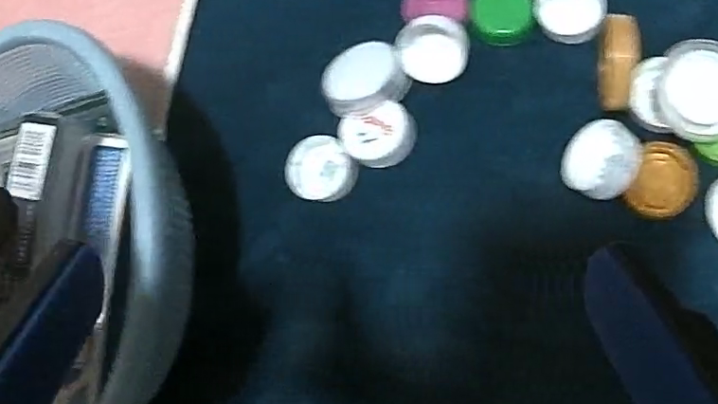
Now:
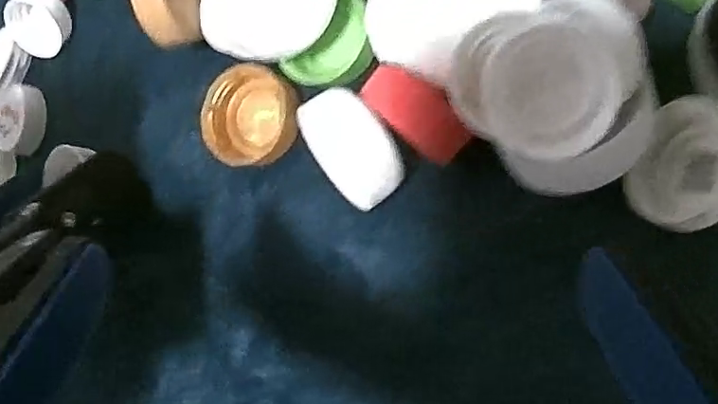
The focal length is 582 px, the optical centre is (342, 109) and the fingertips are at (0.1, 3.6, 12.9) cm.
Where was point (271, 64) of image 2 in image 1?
[687, 143]
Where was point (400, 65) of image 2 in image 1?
out of view
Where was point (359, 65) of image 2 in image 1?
out of view
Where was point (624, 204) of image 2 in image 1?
out of view
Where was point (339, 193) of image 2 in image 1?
out of view
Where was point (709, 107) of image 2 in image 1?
out of view
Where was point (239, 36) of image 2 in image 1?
[685, 118]
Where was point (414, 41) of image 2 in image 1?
out of view
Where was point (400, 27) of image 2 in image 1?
out of view
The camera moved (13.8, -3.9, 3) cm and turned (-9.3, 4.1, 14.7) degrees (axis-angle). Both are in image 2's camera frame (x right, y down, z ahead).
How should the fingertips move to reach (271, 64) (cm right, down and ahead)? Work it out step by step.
Match in image 1: (687, 143)
Lens distortion: too large to triangulate
Estimated depth ≈ 17.9 cm
Right of the camera = (x - centre x) * depth / focal length = (271 - 342) * 17.9 / 582 = -2.2 cm
Down from the camera = (y - centre y) * depth / focal length = (64 - 109) * 17.9 / 582 = -1.4 cm
From the fingertips = (right, down, depth) - fingertips = (-2.2, -1.4, 17.9) - (0.1, 3.6, 12.9) = (-2.3, -5.0, 5.0) cm
If I closed now, would that point be between the fingertips? no
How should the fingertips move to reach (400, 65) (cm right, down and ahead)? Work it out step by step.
Match in image 1: out of view, so can't triangulate
Estimated depth ≈ 15.2 cm
Right of the camera = (x - centre x) * depth / focal length = (400 - 342) * 15.2 / 582 = 1.5 cm
Down from the camera = (y - centre y) * depth / focal length = (65 - 109) * 15.2 / 582 = -1.1 cm
From the fingertips = (right, down, depth) - fingertips = (1.5, -1.1, 15.2) - (0.1, 3.6, 12.9) = (1.4, -4.7, 2.3) cm
If I closed now, would that point be between the fingertips? no
